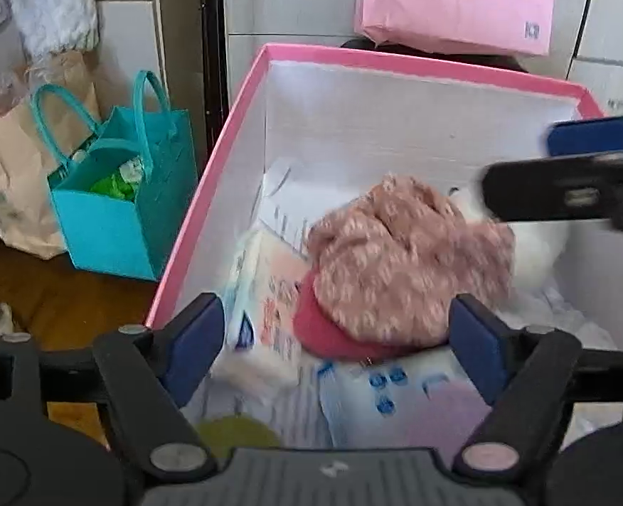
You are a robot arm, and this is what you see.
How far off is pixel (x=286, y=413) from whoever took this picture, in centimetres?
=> 24.2 centimetres
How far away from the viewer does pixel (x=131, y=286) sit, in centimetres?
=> 112.6 centimetres
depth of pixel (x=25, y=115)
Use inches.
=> 32.5 inches
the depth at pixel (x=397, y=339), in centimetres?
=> 22.3 centimetres
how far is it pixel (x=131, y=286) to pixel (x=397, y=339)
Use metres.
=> 1.002 metres
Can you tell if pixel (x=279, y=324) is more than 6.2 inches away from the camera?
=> Yes
